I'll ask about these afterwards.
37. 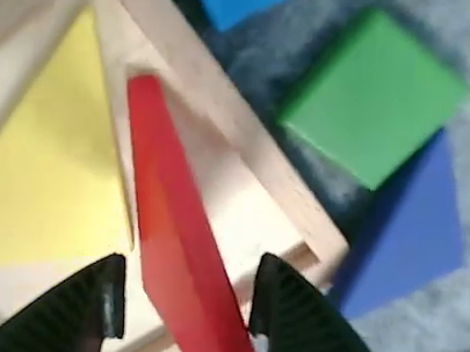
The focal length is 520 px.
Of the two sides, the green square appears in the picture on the right.
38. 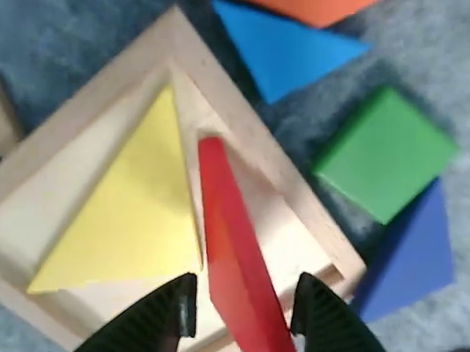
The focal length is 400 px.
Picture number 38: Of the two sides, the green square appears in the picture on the right.
